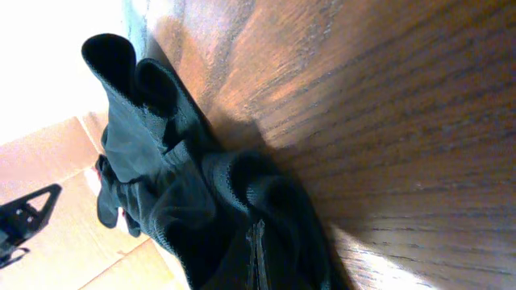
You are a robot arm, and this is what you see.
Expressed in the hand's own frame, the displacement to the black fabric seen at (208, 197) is 2.0 centimeters left, 0.4 centimeters up and 2.0 centimeters forward.
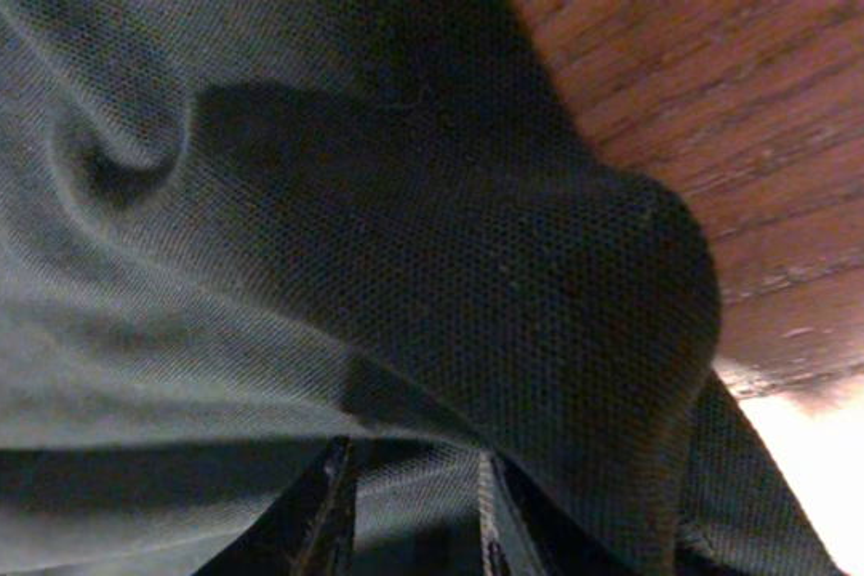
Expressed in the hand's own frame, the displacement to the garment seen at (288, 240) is 1.9 centimeters left, 4.6 centimeters up and 0.2 centimeters back.
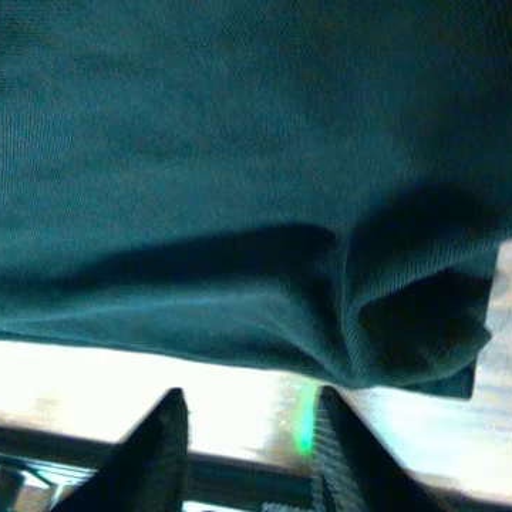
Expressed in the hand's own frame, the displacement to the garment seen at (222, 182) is 0.8 centimeters left, 3.5 centimeters up and 5.6 centimeters forward.
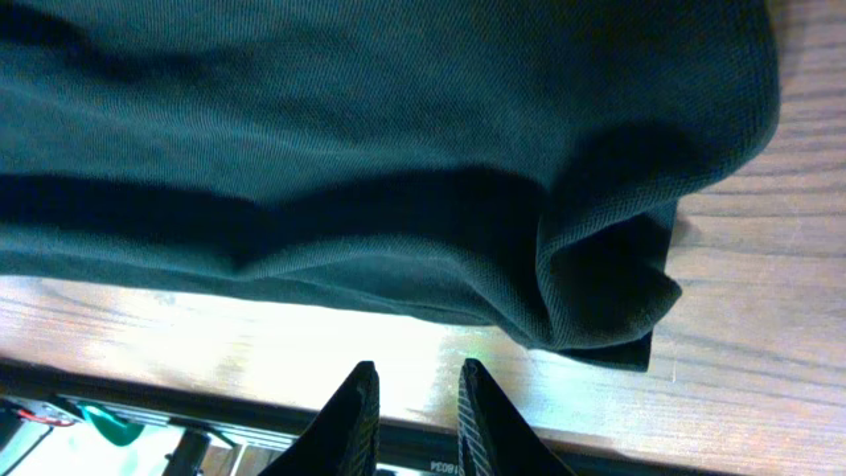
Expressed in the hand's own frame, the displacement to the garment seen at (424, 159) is 0.2 centimeters right, 3.9 centimeters up and 5.1 centimeters forward.
